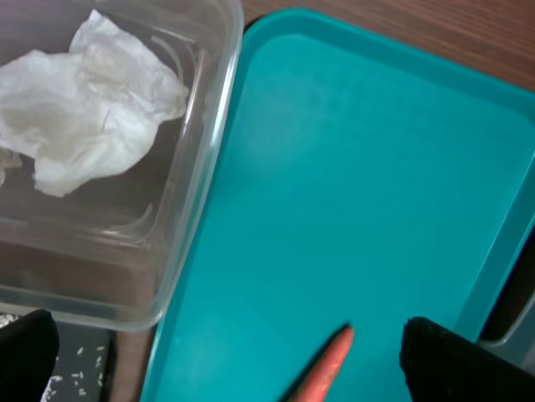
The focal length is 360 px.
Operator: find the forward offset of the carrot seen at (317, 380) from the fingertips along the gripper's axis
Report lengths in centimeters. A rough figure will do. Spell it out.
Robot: fifteen centimetres
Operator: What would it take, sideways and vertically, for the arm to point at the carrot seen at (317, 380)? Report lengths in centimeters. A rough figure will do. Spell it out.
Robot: right: eight centimetres, then down: twenty-two centimetres
